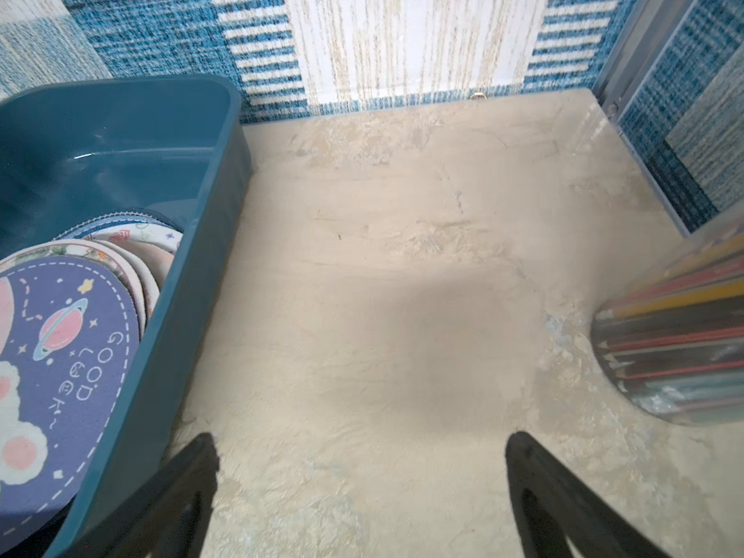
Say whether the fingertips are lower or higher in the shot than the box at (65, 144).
lower
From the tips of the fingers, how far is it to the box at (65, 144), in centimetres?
43.9
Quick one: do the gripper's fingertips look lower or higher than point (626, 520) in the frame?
higher
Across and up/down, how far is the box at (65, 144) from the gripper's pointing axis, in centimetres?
left by 32.1, then up by 5.7
